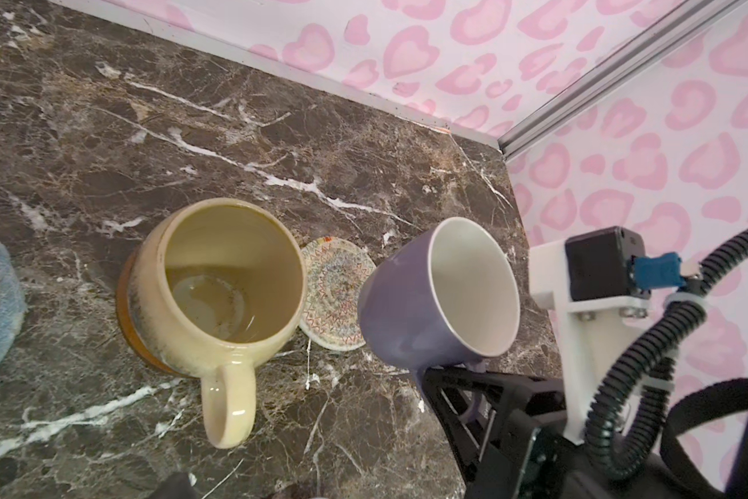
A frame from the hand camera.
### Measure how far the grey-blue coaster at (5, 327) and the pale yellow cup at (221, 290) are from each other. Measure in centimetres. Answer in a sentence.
The grey-blue coaster at (5, 327) and the pale yellow cup at (221, 290) sit about 12.2 cm from each other.

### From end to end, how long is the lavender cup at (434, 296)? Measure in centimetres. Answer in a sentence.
At full length, the lavender cup at (434, 296) measures close to 11.6 cm.

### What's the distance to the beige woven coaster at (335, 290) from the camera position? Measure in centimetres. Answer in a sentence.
The depth of the beige woven coaster at (335, 290) is 36.4 cm.

